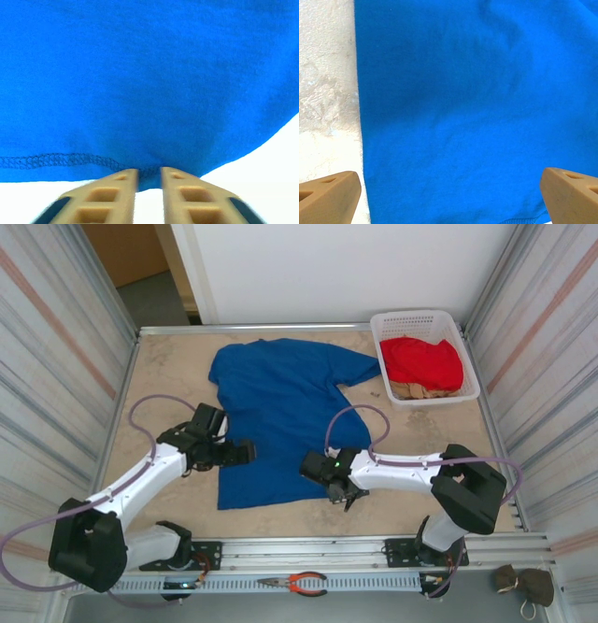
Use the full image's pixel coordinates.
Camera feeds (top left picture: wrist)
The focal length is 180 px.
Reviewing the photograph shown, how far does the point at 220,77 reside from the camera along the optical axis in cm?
10.7

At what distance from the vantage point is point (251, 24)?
10.2 centimetres

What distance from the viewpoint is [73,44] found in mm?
96

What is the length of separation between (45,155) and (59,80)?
0.137ft

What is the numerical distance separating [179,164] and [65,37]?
95 millimetres

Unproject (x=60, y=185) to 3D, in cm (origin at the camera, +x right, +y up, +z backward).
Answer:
(-4.9, -4.2, -10.3)

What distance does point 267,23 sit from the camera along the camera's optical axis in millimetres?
103

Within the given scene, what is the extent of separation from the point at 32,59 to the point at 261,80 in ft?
0.423

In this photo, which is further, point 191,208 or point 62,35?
point 62,35

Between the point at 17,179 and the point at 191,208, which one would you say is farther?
the point at 17,179

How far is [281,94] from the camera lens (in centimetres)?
11.4

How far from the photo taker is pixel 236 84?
4.24 inches

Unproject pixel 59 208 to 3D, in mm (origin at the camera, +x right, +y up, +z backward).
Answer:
(-28, -31, -58)

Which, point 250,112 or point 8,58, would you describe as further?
point 250,112

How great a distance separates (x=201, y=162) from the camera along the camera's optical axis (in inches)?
4.30

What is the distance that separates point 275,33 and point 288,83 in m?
0.032

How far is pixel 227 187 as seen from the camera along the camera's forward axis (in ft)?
0.408

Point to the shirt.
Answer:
[149, 79]
